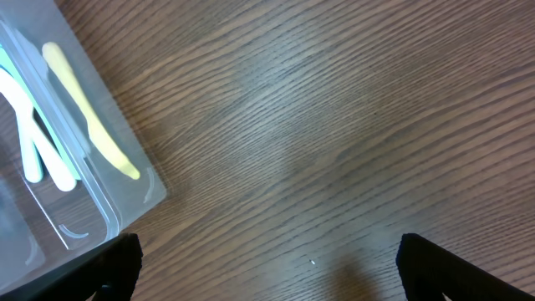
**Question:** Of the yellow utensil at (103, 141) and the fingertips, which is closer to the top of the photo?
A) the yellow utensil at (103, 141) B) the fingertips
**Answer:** A

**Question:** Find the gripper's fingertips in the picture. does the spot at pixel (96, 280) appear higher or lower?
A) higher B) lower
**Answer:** B

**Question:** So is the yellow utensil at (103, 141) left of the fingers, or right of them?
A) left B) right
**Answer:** A

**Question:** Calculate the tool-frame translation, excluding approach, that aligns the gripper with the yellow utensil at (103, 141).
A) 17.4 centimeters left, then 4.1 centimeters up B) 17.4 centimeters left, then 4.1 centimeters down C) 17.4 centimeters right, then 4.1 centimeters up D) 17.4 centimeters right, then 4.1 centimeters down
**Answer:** B

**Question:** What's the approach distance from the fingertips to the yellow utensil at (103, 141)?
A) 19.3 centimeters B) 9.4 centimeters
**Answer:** A

